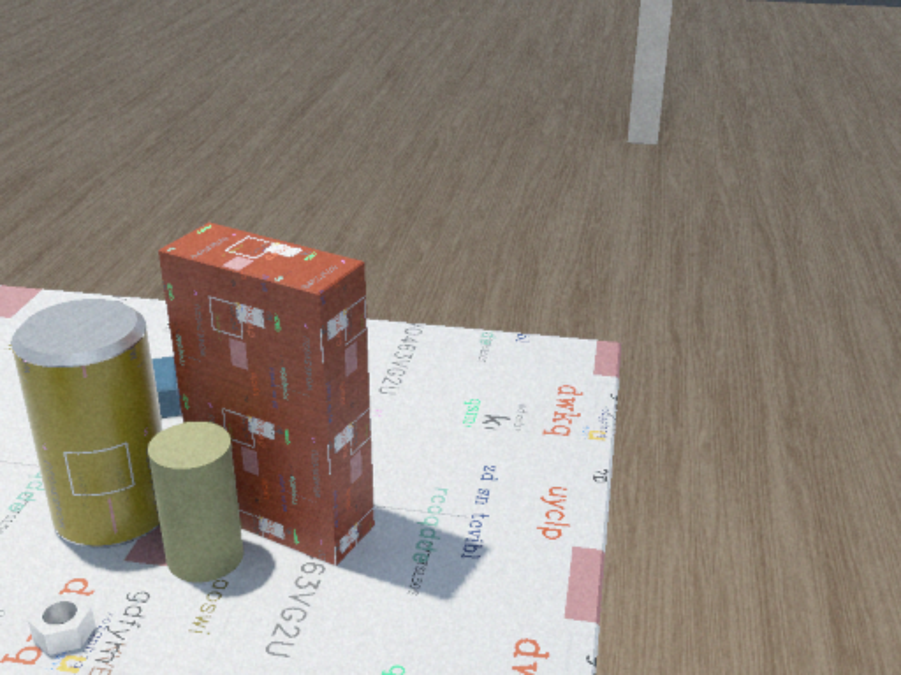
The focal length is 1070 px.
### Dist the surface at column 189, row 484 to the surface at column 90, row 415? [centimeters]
6.2 centimeters.

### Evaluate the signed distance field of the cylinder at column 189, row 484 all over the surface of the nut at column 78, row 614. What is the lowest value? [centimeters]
4.7 centimeters.

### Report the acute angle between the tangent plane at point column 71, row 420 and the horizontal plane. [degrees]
90°.

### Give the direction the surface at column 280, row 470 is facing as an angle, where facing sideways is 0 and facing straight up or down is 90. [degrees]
0°.

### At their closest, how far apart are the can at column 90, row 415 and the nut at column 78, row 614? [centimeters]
4.4 centimeters.

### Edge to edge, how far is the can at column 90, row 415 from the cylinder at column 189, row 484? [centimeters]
1.5 centimeters.

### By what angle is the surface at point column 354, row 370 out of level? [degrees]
90°.

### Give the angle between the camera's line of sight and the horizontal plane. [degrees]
30°.

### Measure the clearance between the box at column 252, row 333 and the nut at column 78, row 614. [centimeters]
9.0 centimeters.

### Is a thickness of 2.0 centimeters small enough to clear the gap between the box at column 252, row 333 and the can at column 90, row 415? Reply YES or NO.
NO.

